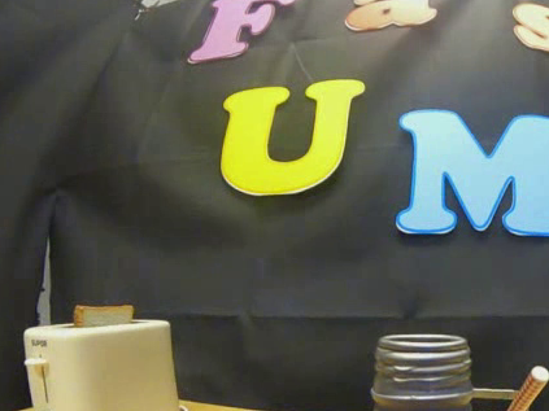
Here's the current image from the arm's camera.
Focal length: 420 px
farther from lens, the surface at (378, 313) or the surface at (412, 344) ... the surface at (378, 313)
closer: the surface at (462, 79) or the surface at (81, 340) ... the surface at (81, 340)
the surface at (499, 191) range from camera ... 675 millimetres
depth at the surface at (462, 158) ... 726 millimetres
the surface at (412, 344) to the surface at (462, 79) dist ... 852 millimetres
